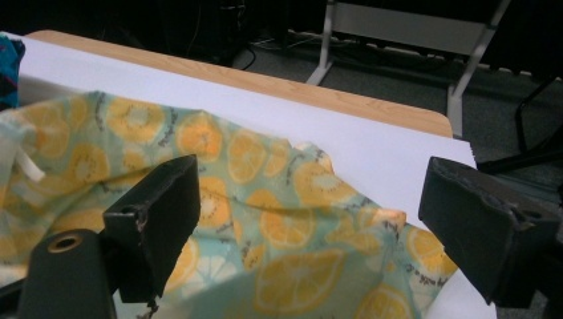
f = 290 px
depth of the spot at column 185, row 221
1. 85 mm 2. 127 mm 3. 190 mm
-> 1
Check: the bag located at column 266, row 233 nearer than 100 mm to camera?
1. Yes 2. No
-> 2
Tell me if the spot at column 229, row 124 is beyond 100 mm from the camera.
1. Yes 2. No
-> 1
How far would I have to move to get from the bag located at column 266, row 233 to the spot at column 263, row 23 in a straight line?
1. 7288 mm 2. 2055 mm 3. 1091 mm 4. 3870 mm
-> 2
Checking: how far is the spot at column 345, row 83 from my camera right now?
1. 1659 mm 2. 3008 mm
-> 1
